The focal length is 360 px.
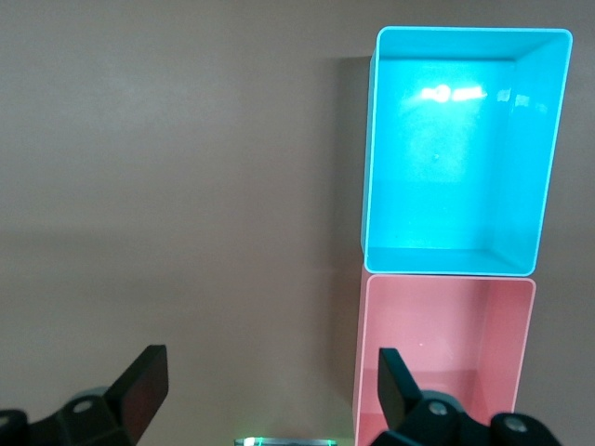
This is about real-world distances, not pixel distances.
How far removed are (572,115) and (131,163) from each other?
2.292ft

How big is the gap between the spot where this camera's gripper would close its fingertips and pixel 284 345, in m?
0.502

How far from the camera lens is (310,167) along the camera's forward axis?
1.893 feet

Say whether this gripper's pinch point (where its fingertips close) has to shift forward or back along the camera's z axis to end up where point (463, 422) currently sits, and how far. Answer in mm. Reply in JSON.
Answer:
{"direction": "back", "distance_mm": 62}

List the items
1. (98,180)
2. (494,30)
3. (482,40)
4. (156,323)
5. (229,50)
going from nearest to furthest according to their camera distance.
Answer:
(494,30)
(482,40)
(229,50)
(98,180)
(156,323)

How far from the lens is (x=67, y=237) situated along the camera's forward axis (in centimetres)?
60.6

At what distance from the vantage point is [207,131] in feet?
1.863

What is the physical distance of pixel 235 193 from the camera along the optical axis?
0.587 meters

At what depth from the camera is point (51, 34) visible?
1.779 feet

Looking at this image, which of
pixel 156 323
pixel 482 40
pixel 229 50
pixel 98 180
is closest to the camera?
pixel 482 40

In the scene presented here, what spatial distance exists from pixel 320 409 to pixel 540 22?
0.731 metres

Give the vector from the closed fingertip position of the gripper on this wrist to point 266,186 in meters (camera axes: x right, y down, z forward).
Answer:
(-0.043, -0.122, 0.420)

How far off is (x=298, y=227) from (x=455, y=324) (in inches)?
12.71

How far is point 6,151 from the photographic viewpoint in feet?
1.900

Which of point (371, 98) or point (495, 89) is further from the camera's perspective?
point (495, 89)

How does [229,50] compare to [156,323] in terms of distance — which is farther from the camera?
[156,323]

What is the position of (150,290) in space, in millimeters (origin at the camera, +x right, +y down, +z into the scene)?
(-260, 115, 623)

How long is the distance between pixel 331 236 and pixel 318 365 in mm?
241

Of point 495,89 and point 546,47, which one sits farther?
point 495,89

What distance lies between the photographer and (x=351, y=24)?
53.3cm

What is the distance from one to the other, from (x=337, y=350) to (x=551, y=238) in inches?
16.09

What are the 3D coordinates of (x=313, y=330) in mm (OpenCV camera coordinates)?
(25, 187, 634)

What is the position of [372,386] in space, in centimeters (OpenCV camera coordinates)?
(13.2, 29.6, 65.2)

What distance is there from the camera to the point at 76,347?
0.647m

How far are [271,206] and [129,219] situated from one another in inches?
9.43

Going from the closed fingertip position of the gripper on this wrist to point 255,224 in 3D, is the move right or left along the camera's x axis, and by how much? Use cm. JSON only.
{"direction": "left", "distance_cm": 6.3}

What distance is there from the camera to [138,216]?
59.7 cm
